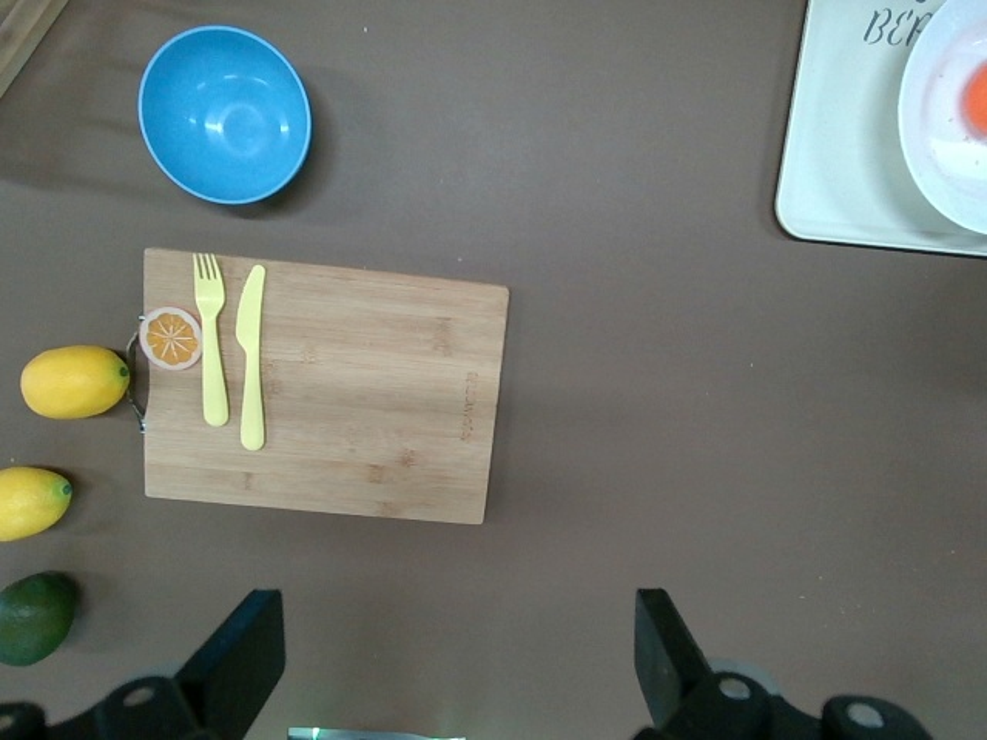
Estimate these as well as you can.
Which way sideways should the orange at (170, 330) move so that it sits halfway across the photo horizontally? right
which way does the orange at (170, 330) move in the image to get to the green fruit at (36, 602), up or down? down
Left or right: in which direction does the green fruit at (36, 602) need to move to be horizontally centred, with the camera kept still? right
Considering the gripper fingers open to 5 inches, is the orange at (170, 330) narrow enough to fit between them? Yes
